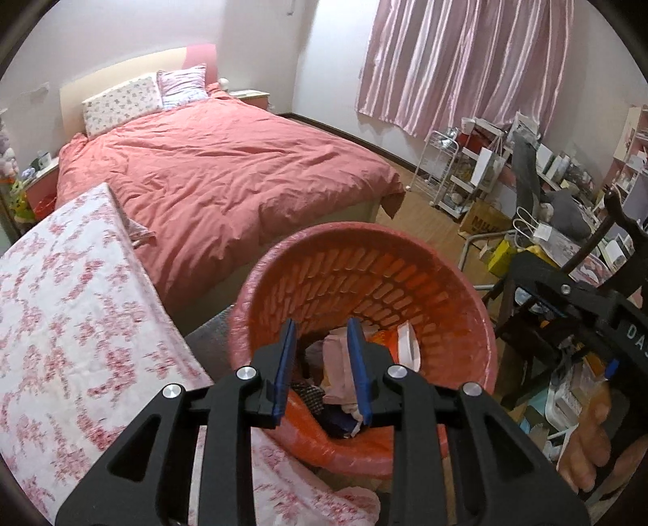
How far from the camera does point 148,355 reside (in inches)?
6.06

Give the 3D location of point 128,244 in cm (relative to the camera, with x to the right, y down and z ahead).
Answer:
(-24.4, -2.4, 24.4)

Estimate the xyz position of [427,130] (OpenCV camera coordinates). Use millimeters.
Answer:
(927, -1186, 1849)

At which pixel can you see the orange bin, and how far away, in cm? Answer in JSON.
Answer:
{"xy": [482, 324], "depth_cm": 24.0}

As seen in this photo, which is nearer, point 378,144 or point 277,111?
point 378,144

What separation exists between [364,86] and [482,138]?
1310mm

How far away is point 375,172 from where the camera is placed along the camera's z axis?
3.324 ft

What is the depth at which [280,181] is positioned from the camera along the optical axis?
2.593ft

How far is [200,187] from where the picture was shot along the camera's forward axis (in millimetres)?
744

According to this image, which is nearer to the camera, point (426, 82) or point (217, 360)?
point (217, 360)

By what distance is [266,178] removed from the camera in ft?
2.63

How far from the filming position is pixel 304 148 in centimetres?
102.8

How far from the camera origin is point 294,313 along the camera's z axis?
35.2 centimetres

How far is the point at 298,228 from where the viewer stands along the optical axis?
30.80 inches

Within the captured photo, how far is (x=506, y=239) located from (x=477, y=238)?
0.25 m

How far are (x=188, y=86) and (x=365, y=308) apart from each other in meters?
2.27

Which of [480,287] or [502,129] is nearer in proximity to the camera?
[480,287]

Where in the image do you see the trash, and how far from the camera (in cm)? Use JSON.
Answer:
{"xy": [344, 376], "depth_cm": 36.0}

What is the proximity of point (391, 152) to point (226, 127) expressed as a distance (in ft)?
5.61
